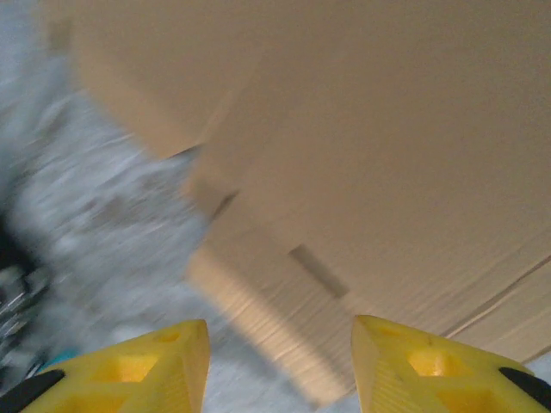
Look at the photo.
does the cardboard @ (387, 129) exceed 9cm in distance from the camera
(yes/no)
yes
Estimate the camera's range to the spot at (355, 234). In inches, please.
Roughly 7.8in.
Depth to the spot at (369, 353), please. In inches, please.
Somewhere near 3.0in.
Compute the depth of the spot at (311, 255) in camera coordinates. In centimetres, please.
Roughly 21.2cm from the viewpoint.
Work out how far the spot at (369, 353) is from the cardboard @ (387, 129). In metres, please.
I'd say 0.130m.
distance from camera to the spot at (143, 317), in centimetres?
Around 29.0cm.
